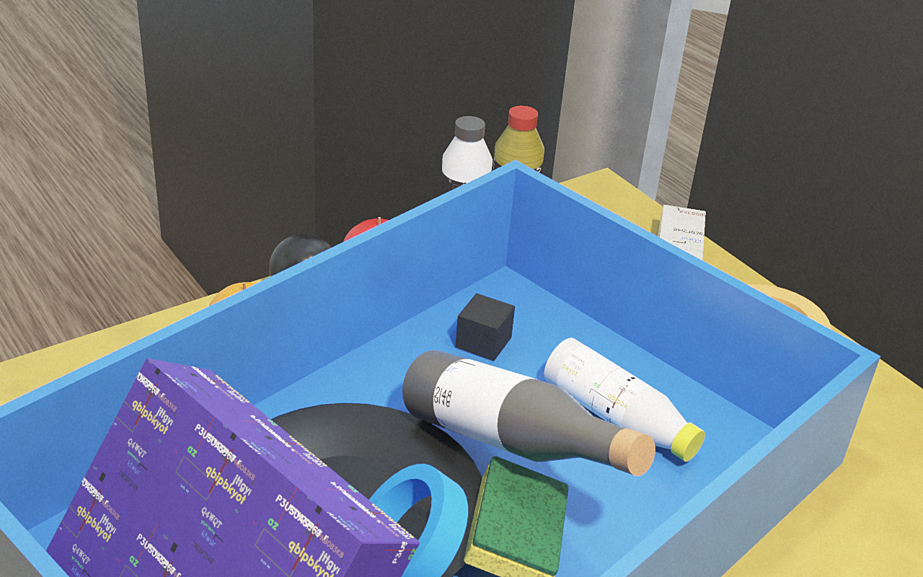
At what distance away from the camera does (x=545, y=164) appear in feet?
7.438

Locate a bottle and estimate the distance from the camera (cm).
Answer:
(621, 397), 100.6 cm

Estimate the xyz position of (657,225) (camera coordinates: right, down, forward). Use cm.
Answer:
(21.7, -7.0, 130.9)

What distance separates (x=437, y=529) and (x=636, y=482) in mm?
240

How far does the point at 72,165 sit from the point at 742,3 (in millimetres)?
2101

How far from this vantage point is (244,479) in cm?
74.4

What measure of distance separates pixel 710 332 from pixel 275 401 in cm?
39.1

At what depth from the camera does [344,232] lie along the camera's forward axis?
6.753 ft

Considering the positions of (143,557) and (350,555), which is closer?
(350,555)

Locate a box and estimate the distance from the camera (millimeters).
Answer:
(216, 495), 753 millimeters

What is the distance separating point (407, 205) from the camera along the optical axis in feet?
6.933

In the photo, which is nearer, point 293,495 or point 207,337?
point 293,495

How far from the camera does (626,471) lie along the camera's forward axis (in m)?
0.826

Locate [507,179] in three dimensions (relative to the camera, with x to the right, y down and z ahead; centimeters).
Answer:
(4.5, -10.6, 115.1)

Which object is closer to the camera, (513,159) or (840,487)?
(840,487)

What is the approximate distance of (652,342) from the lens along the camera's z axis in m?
1.114

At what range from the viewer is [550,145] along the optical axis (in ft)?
7.372

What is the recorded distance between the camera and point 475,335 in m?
1.088

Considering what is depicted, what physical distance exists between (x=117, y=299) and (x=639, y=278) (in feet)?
5.735
